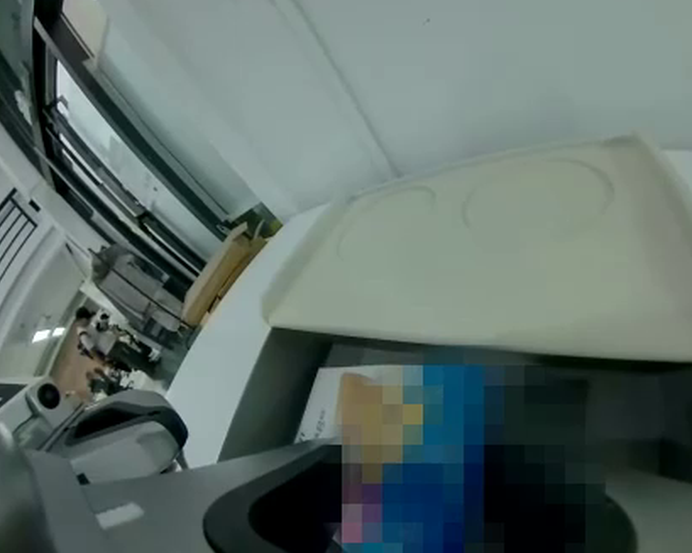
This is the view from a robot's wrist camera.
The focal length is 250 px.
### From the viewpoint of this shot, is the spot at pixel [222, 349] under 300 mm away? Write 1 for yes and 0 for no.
0

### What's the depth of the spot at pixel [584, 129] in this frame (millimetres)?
259

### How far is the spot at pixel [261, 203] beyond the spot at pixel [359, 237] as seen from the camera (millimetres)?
1149

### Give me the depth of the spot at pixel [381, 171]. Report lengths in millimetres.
503

